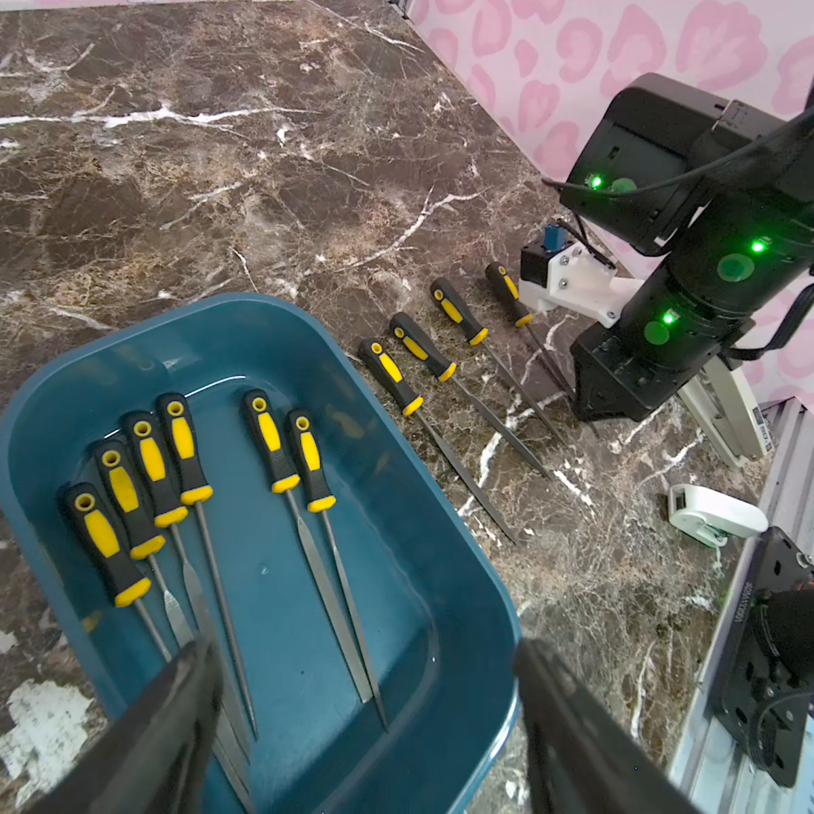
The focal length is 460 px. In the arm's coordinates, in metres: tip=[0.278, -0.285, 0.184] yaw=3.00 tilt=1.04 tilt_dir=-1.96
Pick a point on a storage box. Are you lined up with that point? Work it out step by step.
Storage box: pixel (268, 564)
Spot straight below the gripper: (238, 675)
Gap right in the image ≈ 0.010 m
Gap up in the image ≈ 0.051 m
Image right, in the arm's axes = (cos(yaw), sin(yaw)) = (cos(3.00), sin(3.00)) = (-0.990, 0.141)
Image up, in the arm's axes = (-sin(yaw), cos(yaw)) = (-0.141, -0.990)
Move = gap right · image right + gap up · image up = 0.010 · (-0.990, 0.141) + 0.051 · (-0.141, -0.990) = (-0.017, -0.049) m
Target = tip + move = (0.278, -0.285) + (-0.017, -0.049) = (0.261, -0.334) m
Distance to move = √((-0.017)² + (-0.049)²) = 0.052 m
Lined up (within 0.02 m)? 0.052 ≥ 0.02, so no
